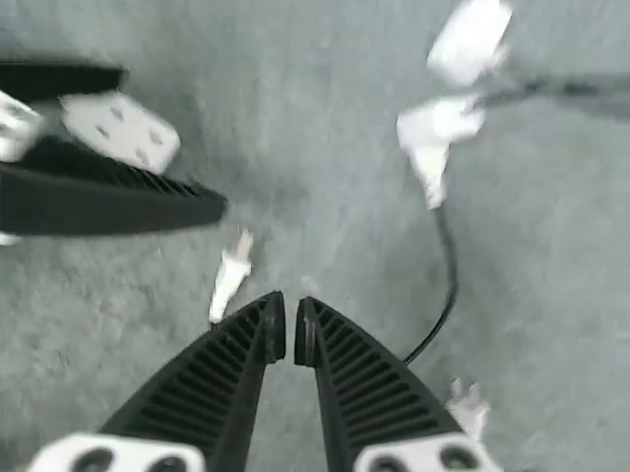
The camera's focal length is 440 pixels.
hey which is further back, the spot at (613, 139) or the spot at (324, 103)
spot at (613, 139)
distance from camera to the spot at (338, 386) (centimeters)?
9.6
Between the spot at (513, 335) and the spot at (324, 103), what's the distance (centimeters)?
20.3
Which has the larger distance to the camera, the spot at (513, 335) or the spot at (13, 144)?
spot at (513, 335)
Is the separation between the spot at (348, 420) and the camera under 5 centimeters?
no
